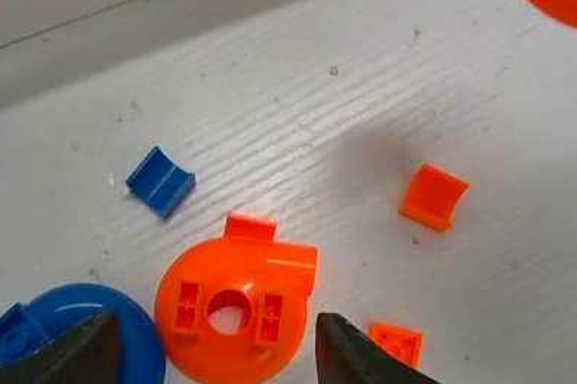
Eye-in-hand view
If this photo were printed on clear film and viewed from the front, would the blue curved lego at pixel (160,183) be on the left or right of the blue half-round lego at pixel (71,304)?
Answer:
right
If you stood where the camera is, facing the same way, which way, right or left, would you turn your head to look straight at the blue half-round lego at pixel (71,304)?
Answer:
left
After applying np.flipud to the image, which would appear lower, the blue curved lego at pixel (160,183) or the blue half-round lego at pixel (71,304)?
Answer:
the blue curved lego
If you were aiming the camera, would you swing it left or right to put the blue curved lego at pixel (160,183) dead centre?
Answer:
left
